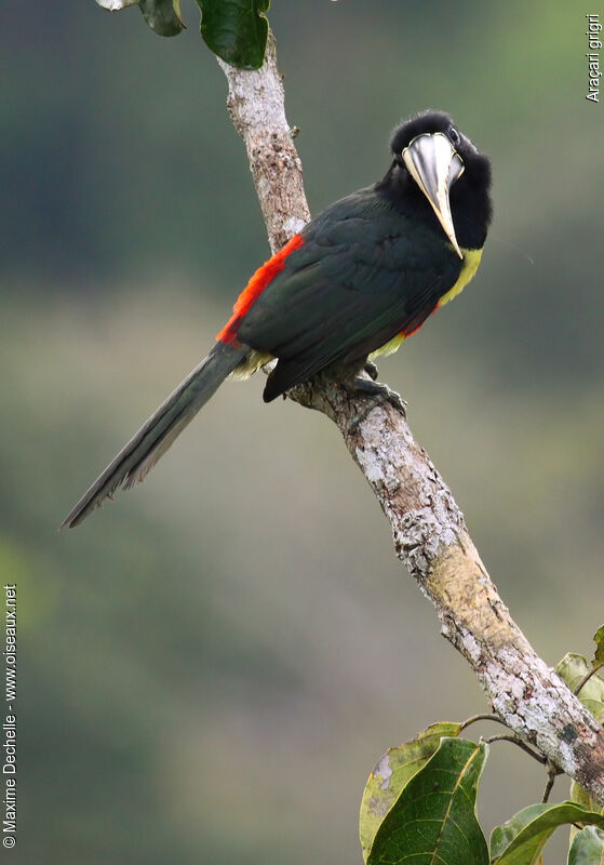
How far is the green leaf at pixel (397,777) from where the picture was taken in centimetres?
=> Roughly 83.7 cm.
